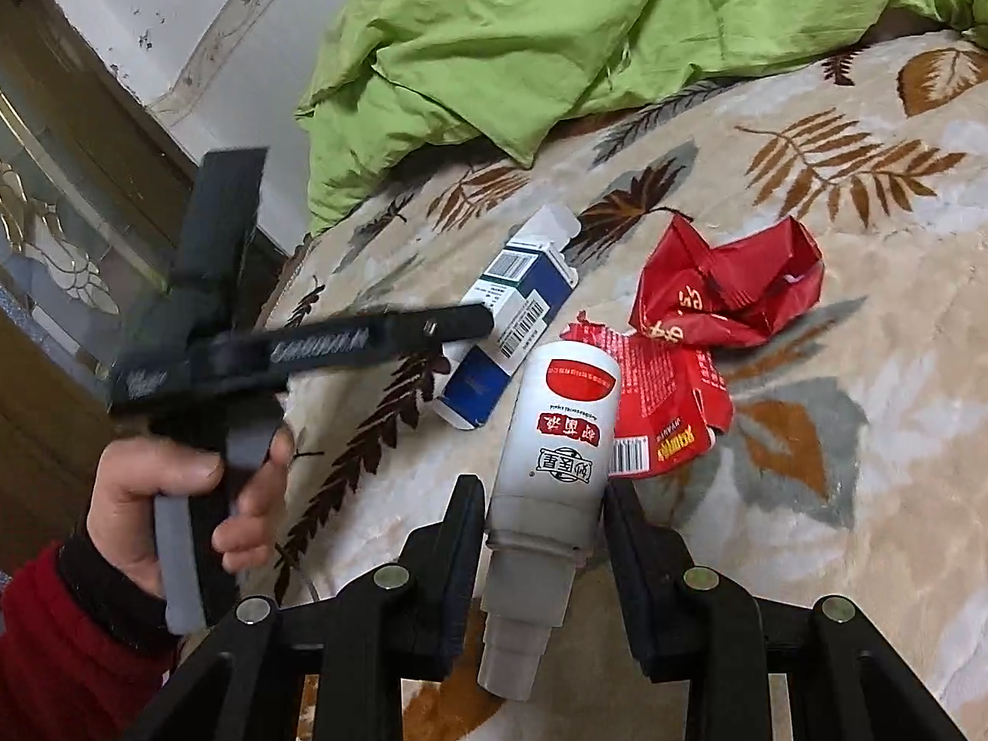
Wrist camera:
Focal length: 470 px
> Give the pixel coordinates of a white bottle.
560,440
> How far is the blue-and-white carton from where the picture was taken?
It's 0.255 metres away.
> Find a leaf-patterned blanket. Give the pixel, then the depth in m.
889,449, 0.136 metres
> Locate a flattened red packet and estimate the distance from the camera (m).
665,403, 0.194 metres
